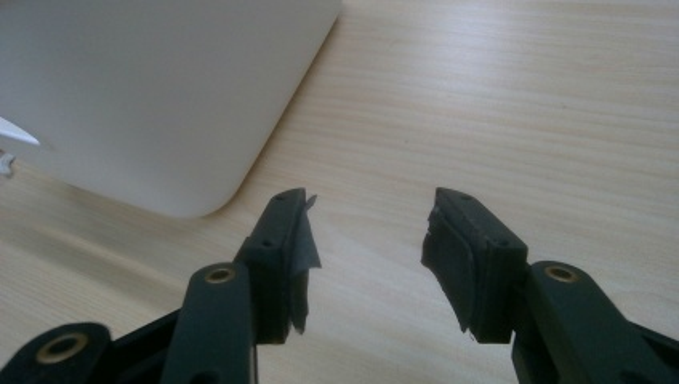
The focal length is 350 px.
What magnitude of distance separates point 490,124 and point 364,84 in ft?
0.310

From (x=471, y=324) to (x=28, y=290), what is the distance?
0.273 m

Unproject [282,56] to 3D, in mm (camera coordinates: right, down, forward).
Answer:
(-36, -87, 223)

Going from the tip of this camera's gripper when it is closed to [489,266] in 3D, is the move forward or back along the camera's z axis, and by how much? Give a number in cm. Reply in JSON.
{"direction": "back", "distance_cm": 4.0}

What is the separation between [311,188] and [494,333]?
0.519ft

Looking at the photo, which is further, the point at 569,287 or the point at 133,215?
the point at 133,215

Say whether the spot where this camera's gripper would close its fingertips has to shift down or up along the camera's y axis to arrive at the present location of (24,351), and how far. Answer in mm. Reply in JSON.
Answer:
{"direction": "down", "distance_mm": 17}

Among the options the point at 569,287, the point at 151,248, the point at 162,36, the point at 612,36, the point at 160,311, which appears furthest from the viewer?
the point at 612,36

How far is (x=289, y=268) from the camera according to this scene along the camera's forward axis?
0.246 ft

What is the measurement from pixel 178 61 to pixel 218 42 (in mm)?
26

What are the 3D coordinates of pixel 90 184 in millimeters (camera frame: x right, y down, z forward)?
(-151, -4, 210)

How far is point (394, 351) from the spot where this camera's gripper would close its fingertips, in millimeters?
90

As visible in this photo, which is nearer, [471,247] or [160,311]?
[471,247]

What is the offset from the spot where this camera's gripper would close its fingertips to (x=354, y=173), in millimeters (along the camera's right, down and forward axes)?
(1, -18, 108)

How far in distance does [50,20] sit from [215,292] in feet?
0.376

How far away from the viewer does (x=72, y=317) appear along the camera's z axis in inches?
8.14

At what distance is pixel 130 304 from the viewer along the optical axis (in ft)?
0.670

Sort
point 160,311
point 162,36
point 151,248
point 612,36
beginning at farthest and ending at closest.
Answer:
point 612,36 → point 151,248 → point 160,311 → point 162,36

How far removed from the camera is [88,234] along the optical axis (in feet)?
0.772

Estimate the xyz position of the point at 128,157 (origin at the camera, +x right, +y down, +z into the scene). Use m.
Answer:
(-0.098, -0.016, 0.162)

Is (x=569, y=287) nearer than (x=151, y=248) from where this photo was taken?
Yes

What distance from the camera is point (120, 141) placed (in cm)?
15.4

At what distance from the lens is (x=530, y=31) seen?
0.258 meters

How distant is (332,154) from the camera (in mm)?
232

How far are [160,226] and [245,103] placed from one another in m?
0.101

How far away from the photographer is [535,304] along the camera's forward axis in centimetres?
6.4

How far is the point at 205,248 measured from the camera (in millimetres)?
214
